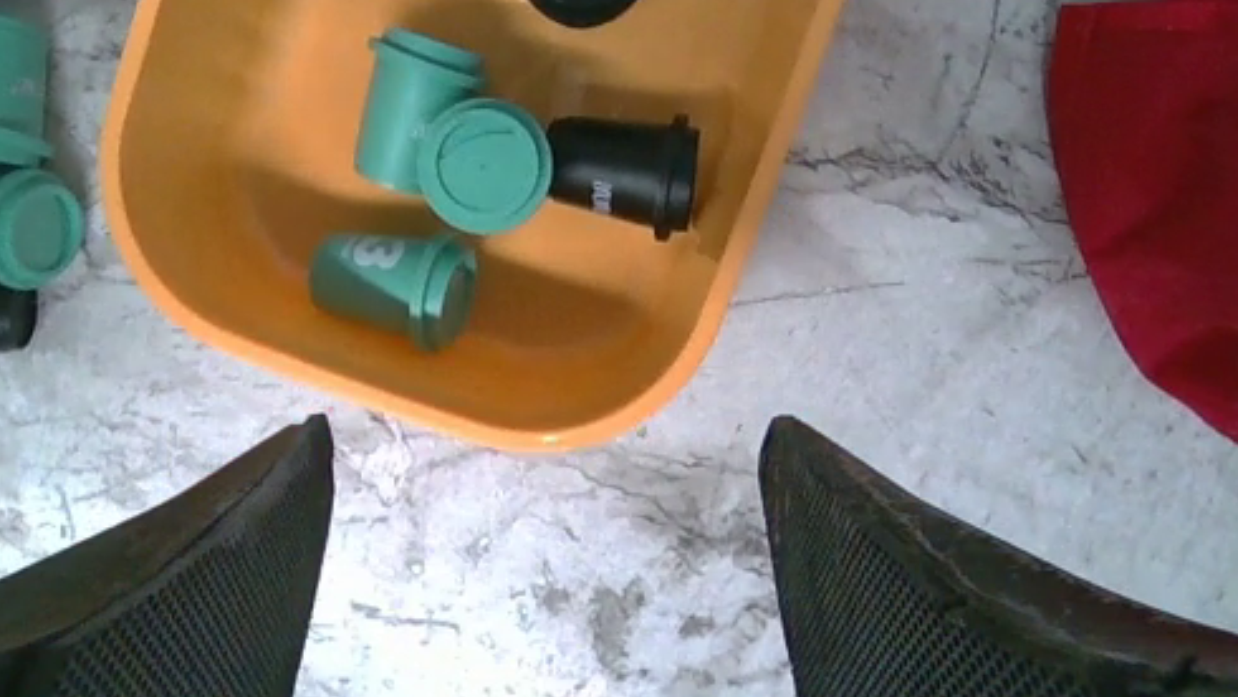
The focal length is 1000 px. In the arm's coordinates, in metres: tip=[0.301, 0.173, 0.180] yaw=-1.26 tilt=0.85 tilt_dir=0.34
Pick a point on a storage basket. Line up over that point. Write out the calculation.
Storage basket: at (506, 397)
Spot straight below the gripper: (563, 383)
Offset right in the image: about -0.016 m
Offset up in the image: about -0.003 m
Image right, in the arm's axes = (cos(yaw), sin(yaw)) = (cos(-1.26), sin(-1.26)) = (0.306, -0.952)
Image up, in the arm's axes = (-sin(yaw), cos(yaw)) = (0.952, 0.306)
Move = offset right * image right + offset up * image up = -0.016 * (0.306, -0.952) + (-0.003) * (0.952, 0.306) = (-0.008, 0.014) m
New position = tip + move = (0.301, 0.173) + (-0.008, 0.014) = (0.293, 0.187) m
Distance to move = sqrt((-0.008)^2 + 0.014^2) = 0.016 m
Lined up before the move (within 0.02 m)? 0.016 < 0.02, so yes
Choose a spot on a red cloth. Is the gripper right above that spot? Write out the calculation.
Red cloth: at (1226, 99)
Spot straight below the gripper: (563, 383)
Offset right in the image: about 0.188 m
Offset up in the image: about 0.079 m
Image right, in the arm's axes = (cos(yaw), sin(yaw)) = (cos(-1.26), sin(-1.26)) = (0.306, -0.952)
Image up, in the arm's axes = (-sin(yaw), cos(yaw)) = (0.952, 0.306)
Move = offset right * image right + offset up * image up = 0.188 * (0.306, -0.952) + 0.079 * (0.952, 0.306) = (0.133, -0.155) m
New position = tip + move = (0.301, 0.173) + (0.133, -0.155) = (0.434, 0.018) m
Distance to move = sqrt(0.133^2 + (-0.155)^2) = 0.204 m
Lined up (within 0.02 m)? 0.204 >= 0.02, so no
